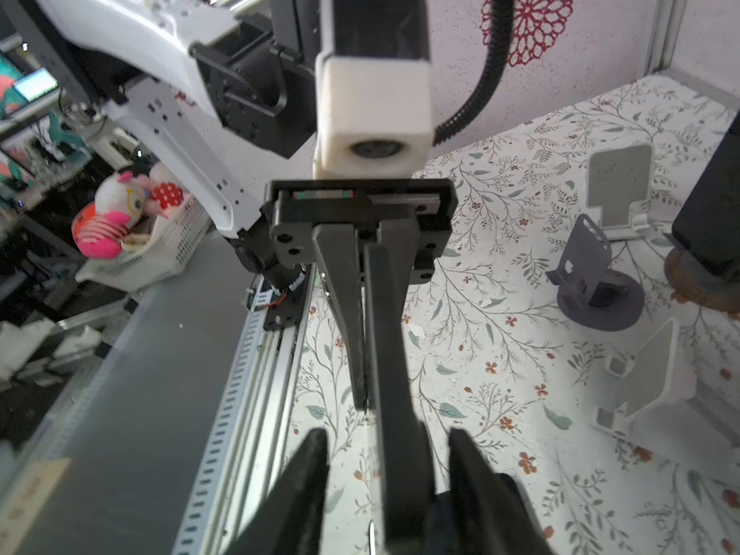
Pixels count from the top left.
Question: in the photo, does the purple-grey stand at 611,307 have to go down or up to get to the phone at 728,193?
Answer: Up

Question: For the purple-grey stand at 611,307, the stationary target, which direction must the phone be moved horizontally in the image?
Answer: Left

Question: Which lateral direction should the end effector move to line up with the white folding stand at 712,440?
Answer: Right

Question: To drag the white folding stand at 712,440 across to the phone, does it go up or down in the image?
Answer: Up

